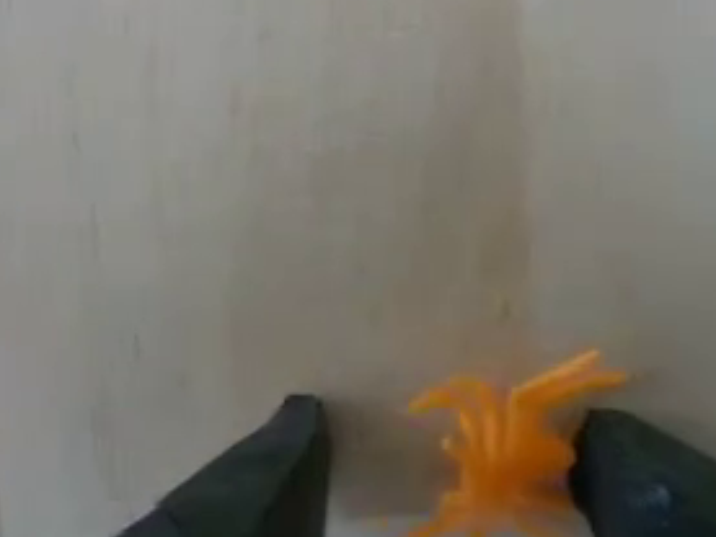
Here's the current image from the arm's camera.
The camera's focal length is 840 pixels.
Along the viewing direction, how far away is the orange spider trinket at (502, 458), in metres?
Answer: Roughly 0.101 metres from the viewpoint.
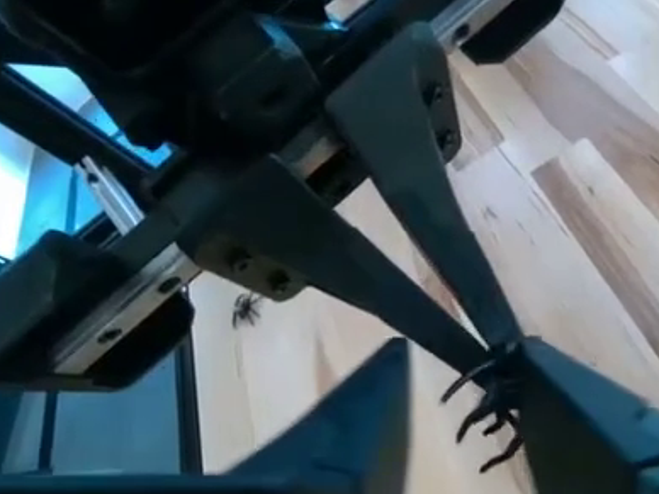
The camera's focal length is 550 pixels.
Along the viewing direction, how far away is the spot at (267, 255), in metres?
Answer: Roughly 0.125 metres from the viewpoint.
